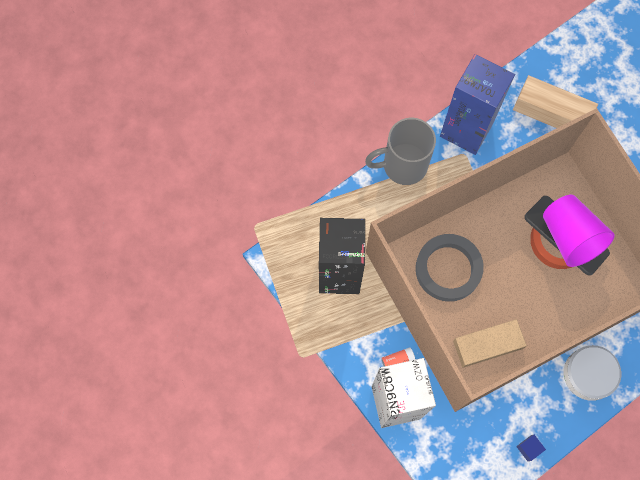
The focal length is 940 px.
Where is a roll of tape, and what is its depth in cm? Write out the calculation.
Location: (460, 246)
Opposite edges: (425, 291), (472, 244)
Size in the image = sqrt((472 - 425)^2 + (291 - 244)^2) = 66 px
True size ≈ 11.3 cm
Distance = focal length * true size / size in the image = 940 * 11.3 / 66 = 160.9 cm
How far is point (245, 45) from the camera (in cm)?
258.3
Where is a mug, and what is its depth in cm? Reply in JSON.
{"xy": [407, 146], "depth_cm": 161.9}
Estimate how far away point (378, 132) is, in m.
2.512
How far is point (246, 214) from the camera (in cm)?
245.0
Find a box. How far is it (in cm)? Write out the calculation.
Location: (476, 103)
Opposite edges: (453, 93), (496, 115)
Size in the image = sqrt((496 - 453)^2 + (115 - 93)^2) = 48 px
True size ≈ 7.4 cm
Distance = focal length * true size / size in the image = 940 * 7.4 / 48 = 144.9 cm
